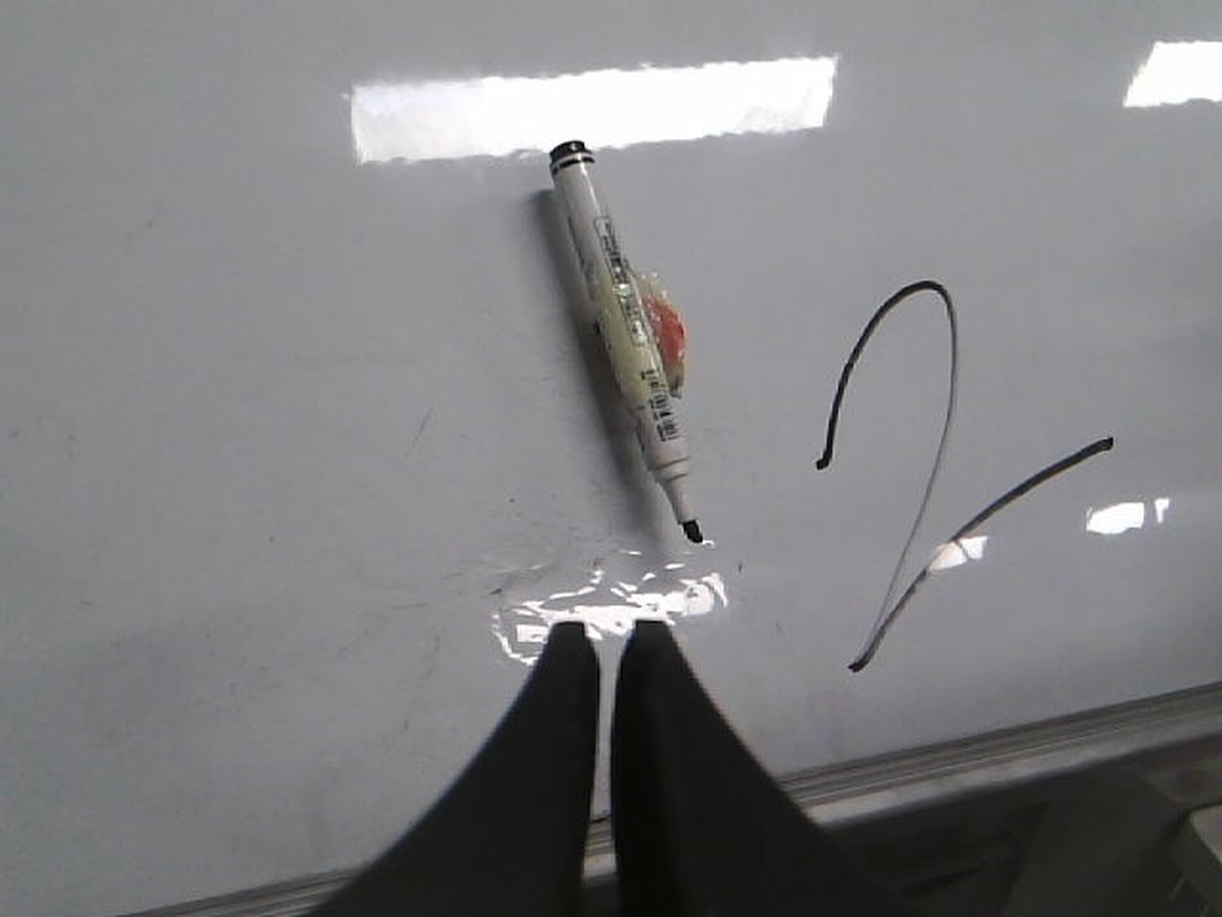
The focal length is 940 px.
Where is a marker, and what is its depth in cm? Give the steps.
Pixel: (613, 287)
Edge pixels: (568, 142), (694, 541)
Size in the image = √((694 − 568)² + (541 − 142)²) = 418 px
Actual size ≈ 13.6 cm
Depth = focal length × actual size ÷ size in the image = 940 × 13.6 ÷ 418 = 30.6 cm
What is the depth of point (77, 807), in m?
0.251
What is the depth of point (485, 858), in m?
0.067
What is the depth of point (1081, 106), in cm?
40.7
